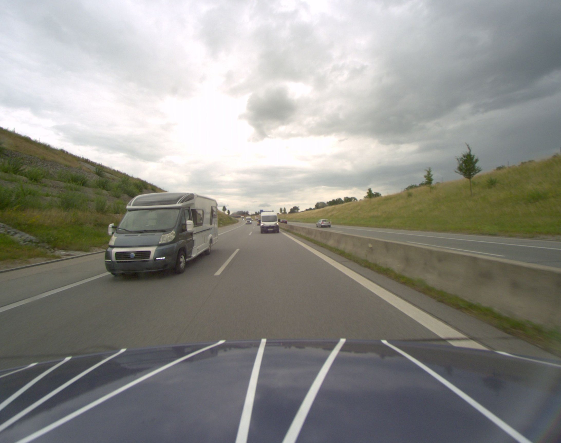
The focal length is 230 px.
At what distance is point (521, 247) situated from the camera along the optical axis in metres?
12.9

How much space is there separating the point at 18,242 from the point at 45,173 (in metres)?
24.1

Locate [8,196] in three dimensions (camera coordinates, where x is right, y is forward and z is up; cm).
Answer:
(-1602, 1260, 146)

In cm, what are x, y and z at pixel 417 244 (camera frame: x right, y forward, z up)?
(847, 1530, -142)

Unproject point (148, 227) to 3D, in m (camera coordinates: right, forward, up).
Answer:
(-4.69, 7.95, -0.22)

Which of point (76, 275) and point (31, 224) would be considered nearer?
point (76, 275)

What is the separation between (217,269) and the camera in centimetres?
782

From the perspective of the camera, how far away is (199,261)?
31.4 feet

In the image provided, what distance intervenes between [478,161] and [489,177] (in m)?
6.68

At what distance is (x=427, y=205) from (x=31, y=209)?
146ft

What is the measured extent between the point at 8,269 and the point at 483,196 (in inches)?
1571

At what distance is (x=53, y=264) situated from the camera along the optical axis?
935cm

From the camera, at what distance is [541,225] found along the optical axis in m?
17.8

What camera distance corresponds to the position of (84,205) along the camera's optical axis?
75.0 ft

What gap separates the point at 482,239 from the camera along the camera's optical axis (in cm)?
1694

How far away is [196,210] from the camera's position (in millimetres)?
8531

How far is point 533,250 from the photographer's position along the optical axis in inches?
461

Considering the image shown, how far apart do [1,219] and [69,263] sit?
5899 mm

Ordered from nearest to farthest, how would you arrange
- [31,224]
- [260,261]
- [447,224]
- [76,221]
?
[260,261]
[31,224]
[76,221]
[447,224]

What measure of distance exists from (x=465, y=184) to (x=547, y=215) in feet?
65.9

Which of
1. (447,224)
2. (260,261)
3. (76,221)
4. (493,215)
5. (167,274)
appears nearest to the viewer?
(167,274)

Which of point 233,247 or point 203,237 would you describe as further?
point 233,247

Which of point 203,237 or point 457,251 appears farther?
point 457,251
